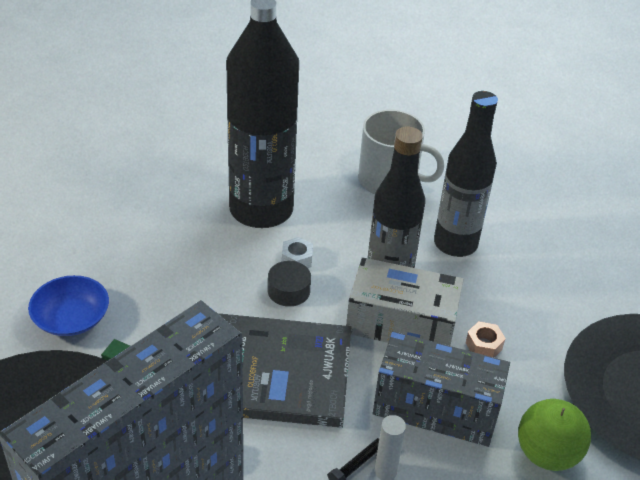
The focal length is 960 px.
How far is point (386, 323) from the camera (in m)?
1.124
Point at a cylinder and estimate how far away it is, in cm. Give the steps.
Location: (289, 283)
Edge pixels: (289, 261), (289, 306)
Apparent size = 306 - 261 = 45 px
True size ≈ 5.8 cm
Depth = focal length × true size / apparent size = 960 × 5.8 / 45 = 123.7 cm
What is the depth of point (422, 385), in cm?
101.1
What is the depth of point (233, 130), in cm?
119.0
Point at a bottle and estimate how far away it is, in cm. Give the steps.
Location: (468, 181)
Edge pixels: (446, 168), (493, 178)
Apparent size = √((493 - 446)² + (178 - 168)²) = 48 px
True size ≈ 5.9 cm
Depth = focal length × true size / apparent size = 960 × 5.9 / 48 = 118.0 cm
